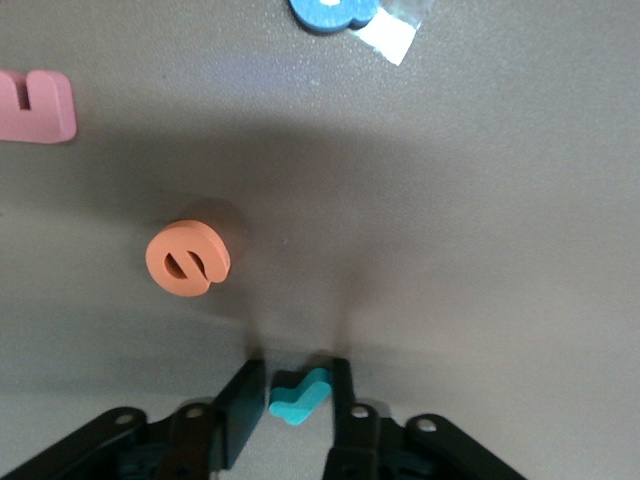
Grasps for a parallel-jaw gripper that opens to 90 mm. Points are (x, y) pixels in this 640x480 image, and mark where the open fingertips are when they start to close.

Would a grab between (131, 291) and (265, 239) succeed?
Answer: Yes

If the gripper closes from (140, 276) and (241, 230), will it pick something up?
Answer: Yes

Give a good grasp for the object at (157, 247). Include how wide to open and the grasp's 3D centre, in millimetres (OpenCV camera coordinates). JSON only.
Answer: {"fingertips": [[129, 213], [249, 293]], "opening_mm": 48, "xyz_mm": [-45, 5, 133]}

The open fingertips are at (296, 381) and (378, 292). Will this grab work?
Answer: No

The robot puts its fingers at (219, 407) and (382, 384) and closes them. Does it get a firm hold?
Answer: Yes

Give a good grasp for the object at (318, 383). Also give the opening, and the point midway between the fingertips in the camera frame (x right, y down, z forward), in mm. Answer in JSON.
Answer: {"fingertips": [[253, 406], [350, 376]], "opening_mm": 41, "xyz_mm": [-9, 60, 155]}

